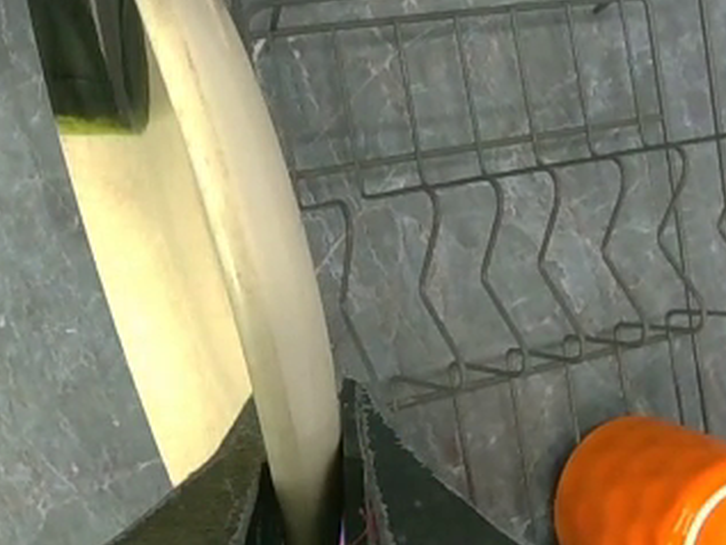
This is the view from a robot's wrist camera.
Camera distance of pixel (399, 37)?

It's 42.7 centimeters away.

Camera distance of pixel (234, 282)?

It's 9.7 centimeters away.

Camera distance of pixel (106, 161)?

It's 21.4 centimeters away.

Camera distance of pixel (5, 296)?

It's 37.2 centimeters away.

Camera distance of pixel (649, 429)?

It's 42.2 centimeters away.

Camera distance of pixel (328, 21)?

It's 41.8 centimeters away.

